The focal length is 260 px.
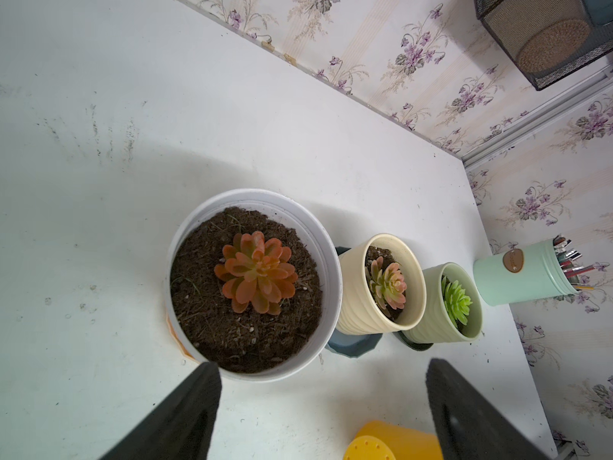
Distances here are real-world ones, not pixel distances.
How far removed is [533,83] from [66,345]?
79.8 centimetres

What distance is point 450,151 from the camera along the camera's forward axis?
814 mm

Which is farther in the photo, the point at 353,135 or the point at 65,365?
the point at 353,135

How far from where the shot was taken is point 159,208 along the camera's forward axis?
28.5 centimetres

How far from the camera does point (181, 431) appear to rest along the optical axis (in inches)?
2.94

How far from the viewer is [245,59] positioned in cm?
42.8

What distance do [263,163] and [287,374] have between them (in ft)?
0.903

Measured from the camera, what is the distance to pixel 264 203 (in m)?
0.227

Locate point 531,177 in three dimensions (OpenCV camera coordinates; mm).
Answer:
(646, -141, 691)

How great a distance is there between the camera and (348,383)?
1.066 ft

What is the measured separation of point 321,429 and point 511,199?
2.609 feet

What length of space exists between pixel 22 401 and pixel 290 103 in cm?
44.0

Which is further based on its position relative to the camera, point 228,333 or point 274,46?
point 274,46

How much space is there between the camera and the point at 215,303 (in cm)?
19.1

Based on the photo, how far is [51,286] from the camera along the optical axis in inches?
8.81

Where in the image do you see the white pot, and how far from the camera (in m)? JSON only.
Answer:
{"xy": [249, 197], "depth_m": 0.215}

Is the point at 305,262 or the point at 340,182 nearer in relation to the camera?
the point at 305,262

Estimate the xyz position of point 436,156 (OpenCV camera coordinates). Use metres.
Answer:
(0.363, -0.190, 0.689)
